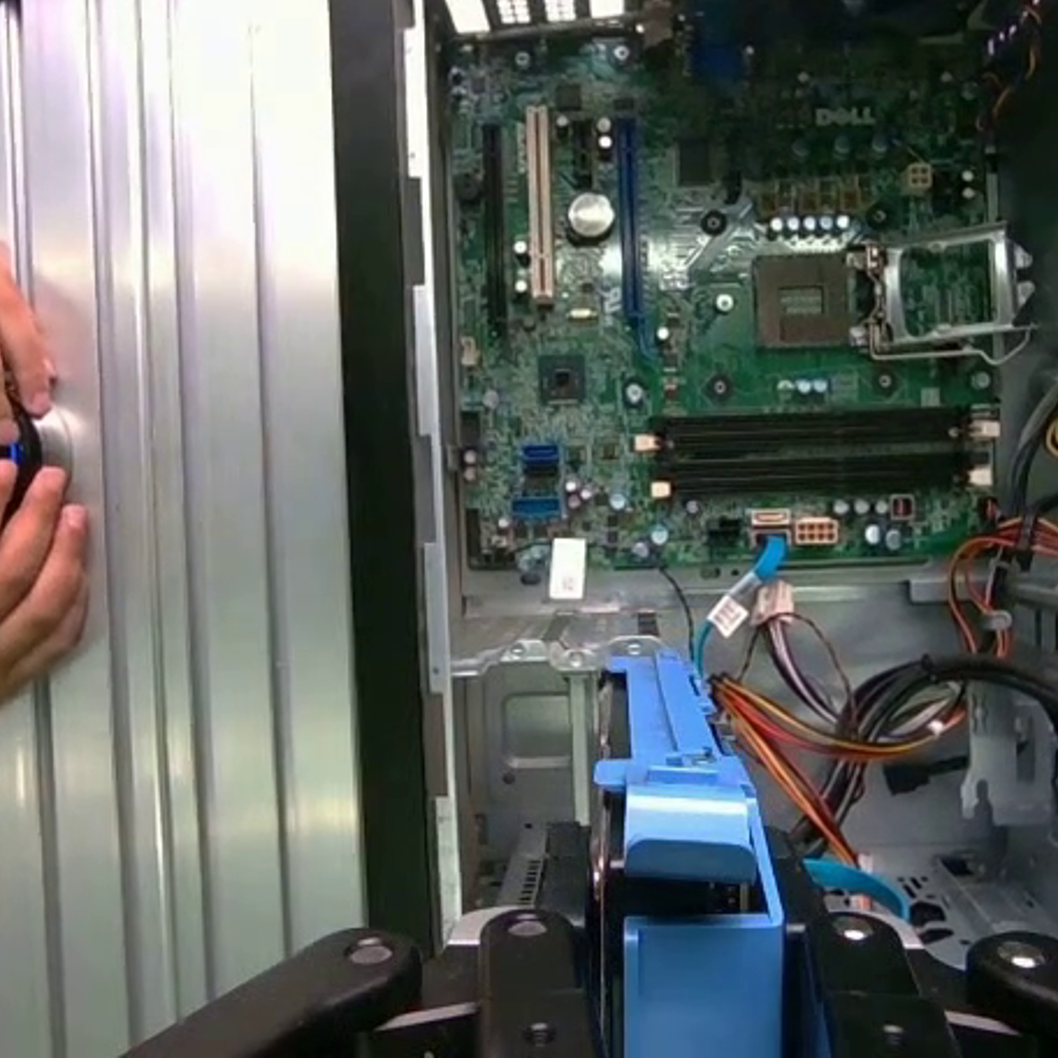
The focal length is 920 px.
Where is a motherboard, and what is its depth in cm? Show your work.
Position in the image: (727, 251)
Endpoints: (454, 304), (997, 297)
Span in pixels = sqrt((997 - 454)^2 + (304 - 297)^2) = 543 px
Actual span: about 24.4 cm
Depth = focal length * actual span / span in pixels = 920 * 24.4 / 543 = 41.3 cm
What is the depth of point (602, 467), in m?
0.418
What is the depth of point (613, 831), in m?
0.137
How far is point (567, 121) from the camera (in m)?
0.406
